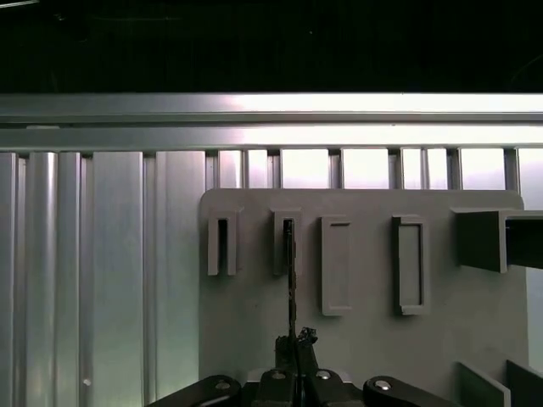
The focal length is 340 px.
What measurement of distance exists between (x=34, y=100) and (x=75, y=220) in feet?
0.264

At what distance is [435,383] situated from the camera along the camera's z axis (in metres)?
0.209

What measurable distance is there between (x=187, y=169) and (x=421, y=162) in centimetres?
15.2

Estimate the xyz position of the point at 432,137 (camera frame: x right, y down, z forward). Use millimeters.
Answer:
(107, -47, 221)

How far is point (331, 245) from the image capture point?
0.201 meters

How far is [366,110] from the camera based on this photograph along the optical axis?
0.219m

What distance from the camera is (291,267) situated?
17.2cm

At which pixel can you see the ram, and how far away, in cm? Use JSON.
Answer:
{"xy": [290, 271], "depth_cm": 17.3}

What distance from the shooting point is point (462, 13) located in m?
1.032

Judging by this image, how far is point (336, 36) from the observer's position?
3.282 feet

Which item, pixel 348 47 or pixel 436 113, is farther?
pixel 348 47

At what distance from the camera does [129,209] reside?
21.1cm

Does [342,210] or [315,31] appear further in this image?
[315,31]

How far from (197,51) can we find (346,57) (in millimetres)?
440

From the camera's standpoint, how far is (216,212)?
0.186 meters

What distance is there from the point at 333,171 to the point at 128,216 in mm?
134

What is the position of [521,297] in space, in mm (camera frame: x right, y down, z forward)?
(162, 57, 214)

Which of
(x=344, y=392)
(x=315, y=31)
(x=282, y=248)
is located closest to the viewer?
(x=344, y=392)
